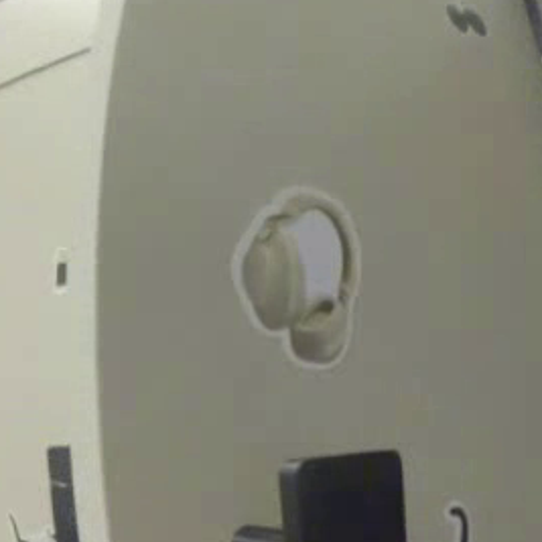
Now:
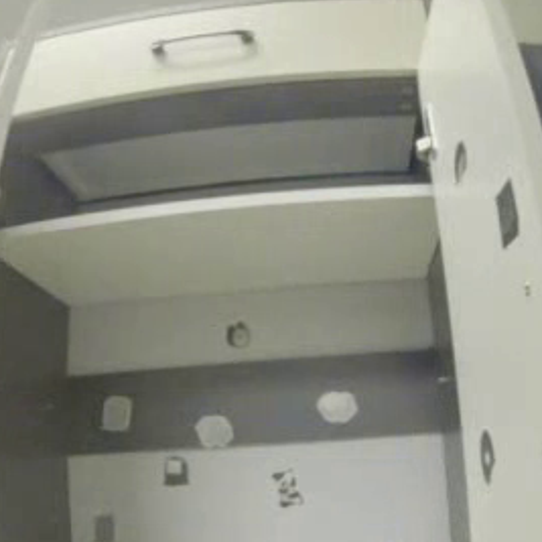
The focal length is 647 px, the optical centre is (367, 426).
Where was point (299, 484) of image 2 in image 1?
hidden
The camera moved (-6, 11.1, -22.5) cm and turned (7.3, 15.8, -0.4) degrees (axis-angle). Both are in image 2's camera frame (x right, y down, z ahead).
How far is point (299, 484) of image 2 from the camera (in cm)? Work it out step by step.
In image 1: hidden, so can't triangulate
Estimated depth ~ 81.4 cm
